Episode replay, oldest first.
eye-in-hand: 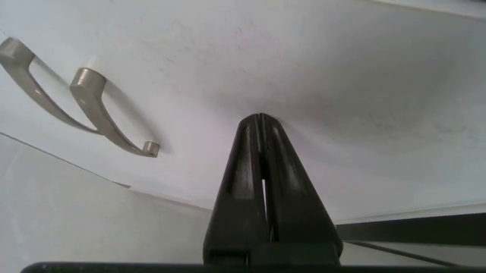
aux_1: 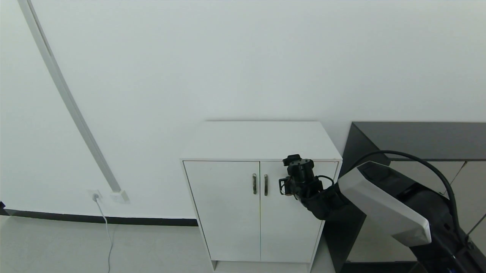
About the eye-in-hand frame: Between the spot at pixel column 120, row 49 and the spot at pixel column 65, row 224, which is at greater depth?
My answer is the spot at pixel column 65, row 224.

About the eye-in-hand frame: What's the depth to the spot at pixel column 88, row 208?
It's roughly 87.6 cm from the lens.

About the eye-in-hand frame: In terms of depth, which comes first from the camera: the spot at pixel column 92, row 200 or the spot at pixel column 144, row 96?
The spot at pixel column 144, row 96 is the nearer one.

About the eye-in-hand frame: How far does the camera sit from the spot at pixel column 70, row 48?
The spot at pixel column 70, row 48 sits about 15.0 cm away.

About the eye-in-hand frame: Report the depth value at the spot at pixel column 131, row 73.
Somewhere near 15.6 cm.

